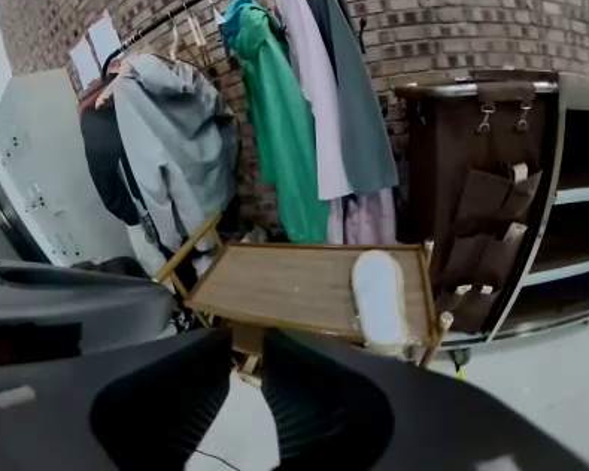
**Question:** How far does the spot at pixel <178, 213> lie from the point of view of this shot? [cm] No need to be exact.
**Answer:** ~74cm

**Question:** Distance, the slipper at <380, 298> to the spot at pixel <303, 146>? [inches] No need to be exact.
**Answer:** ~16in

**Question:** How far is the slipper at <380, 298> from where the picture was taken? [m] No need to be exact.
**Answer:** ~0.48m

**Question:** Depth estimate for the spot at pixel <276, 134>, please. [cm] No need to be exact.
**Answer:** ~55cm

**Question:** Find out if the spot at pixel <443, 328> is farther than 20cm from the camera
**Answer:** Yes

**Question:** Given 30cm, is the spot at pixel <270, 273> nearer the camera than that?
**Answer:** No

